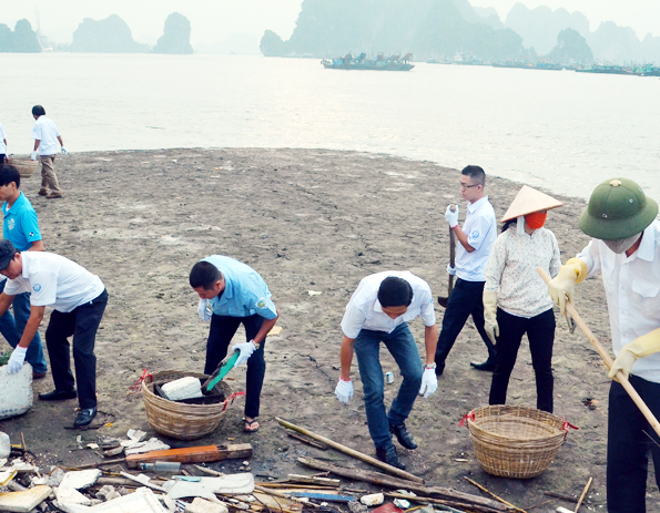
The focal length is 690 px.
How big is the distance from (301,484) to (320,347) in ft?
8.90

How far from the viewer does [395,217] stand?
14.0 metres

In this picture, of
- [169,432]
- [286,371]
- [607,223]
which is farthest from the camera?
[286,371]

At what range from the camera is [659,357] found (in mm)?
3770

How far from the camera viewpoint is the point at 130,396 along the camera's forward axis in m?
6.26

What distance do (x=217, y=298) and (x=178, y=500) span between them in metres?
1.57

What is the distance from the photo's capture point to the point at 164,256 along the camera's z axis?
10610 millimetres

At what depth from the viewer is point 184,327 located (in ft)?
26.0

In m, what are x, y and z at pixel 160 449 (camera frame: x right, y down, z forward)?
(-1.32, 1.51, 5.29)

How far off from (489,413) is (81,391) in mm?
3363

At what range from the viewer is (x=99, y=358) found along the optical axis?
7.00m

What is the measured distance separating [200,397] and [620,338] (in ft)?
11.0

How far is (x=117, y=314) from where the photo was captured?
27.0 ft

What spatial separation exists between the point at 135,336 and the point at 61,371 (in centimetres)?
164

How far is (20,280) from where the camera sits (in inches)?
205

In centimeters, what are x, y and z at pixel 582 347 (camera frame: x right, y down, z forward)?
(289, 104, 800)

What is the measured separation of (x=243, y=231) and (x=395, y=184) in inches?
247

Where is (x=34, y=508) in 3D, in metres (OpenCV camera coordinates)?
(-1.94, 1.66, 4.41)

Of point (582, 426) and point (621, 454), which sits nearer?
point (621, 454)

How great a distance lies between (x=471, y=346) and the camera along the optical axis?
799 cm

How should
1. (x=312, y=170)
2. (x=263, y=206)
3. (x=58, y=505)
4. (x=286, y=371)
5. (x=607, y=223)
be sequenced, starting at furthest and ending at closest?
(x=312, y=170) > (x=263, y=206) > (x=286, y=371) > (x=58, y=505) > (x=607, y=223)

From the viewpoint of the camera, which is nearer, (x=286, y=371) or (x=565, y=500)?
(x=565, y=500)
